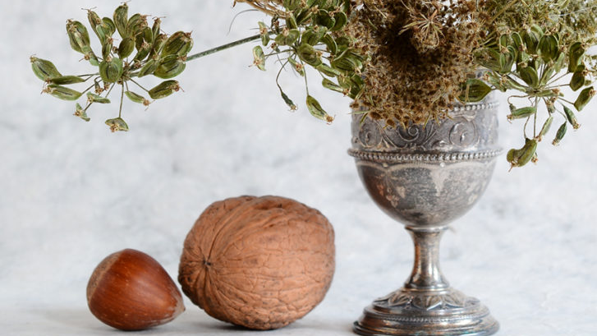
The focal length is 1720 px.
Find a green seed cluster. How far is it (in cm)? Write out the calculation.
Pixel: (117, 62)
Endpoints: (39, 78), (191, 44)
Size in pixels = sqrt((191 - 39)^2 + (78 - 44)^2) = 156 px
Actual size ≈ 3.7 cm
Depth = focal length * actual size / size in pixels = 1720 * 3.7 / 156 = 40.8 cm
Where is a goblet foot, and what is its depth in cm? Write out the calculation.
Pixel: (425, 316)
Endpoints: (353, 324), (491, 316)
Size in pixels = sqrt((491 - 353)^2 + (324 - 316)^2) = 138 px
Actual size ≈ 3.7 cm
Depth = focal length * actual size / size in pixels = 1720 * 3.7 / 138 = 46.1 cm
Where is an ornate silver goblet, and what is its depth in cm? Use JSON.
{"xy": [425, 209], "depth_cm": 46.3}
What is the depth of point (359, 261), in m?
0.570
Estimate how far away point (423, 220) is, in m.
0.468
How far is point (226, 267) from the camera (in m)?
0.461
